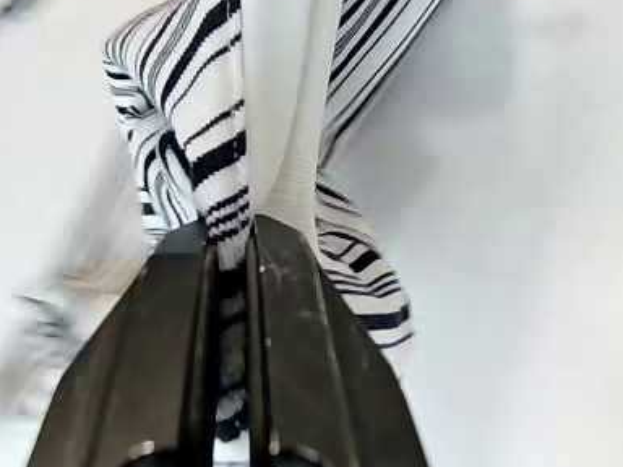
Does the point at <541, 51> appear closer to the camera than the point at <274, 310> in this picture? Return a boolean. False
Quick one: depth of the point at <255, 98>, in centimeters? 8.8
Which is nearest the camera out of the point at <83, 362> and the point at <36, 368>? point at <83, 362>
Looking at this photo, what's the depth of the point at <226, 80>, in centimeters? 8.4
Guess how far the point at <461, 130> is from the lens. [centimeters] 22.8
